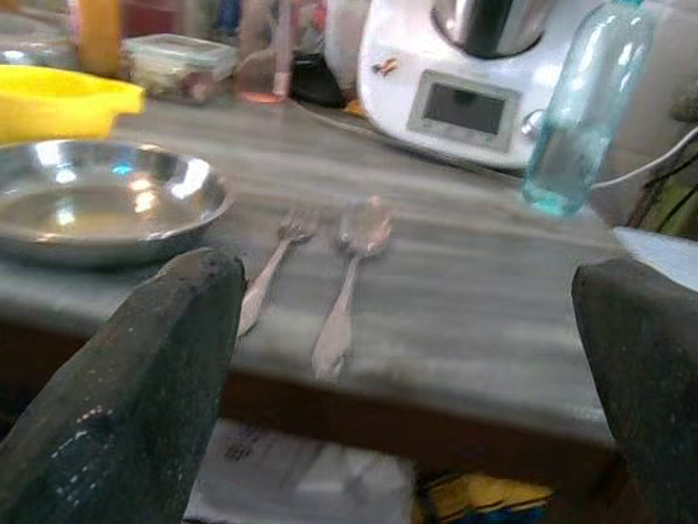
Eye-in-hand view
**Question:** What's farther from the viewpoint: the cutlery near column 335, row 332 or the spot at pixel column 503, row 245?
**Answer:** I think the spot at pixel column 503, row 245.

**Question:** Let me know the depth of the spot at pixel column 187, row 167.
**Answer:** I'd estimate 0.367 meters.

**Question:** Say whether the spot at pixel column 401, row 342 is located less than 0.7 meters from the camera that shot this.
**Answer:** yes

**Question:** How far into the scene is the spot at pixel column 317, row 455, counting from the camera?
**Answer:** It's roughly 0.776 meters from the lens.

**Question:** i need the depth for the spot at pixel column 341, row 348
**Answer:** About 0.270 meters.

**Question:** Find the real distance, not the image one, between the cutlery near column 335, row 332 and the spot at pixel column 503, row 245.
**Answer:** Approximately 0.214 meters.

